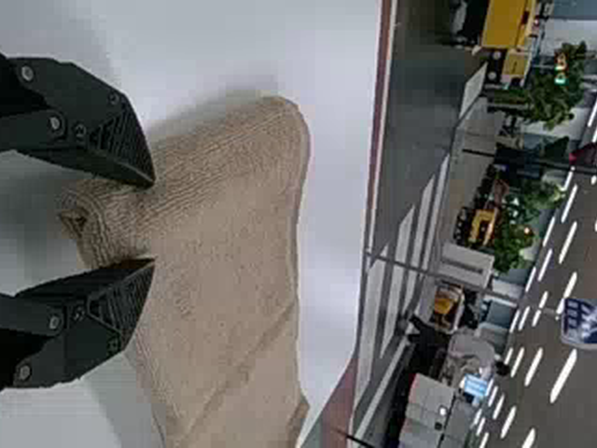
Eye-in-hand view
Ranking the spot at pixel (x=323, y=297) and the spot at pixel (x=198, y=294) by depth, the farther comes out as the spot at pixel (x=323, y=297).
The straight-line distance between the spot at pixel (x=198, y=294) and the spot at pixel (x=17, y=47) is 16.4 cm.
The spot at pixel (x=17, y=47) is at a depth of 15.9 cm.
The estimated depth of the spot at pixel (x=424, y=297) from the camera is 818.0 cm.
Seen from the camera, the spot at pixel (x=178, y=419) lies further off than the spot at pixel (x=109, y=66) by about 8.1 cm.
The distance from the camera to the spot at pixel (x=489, y=96) is 785.9 cm.
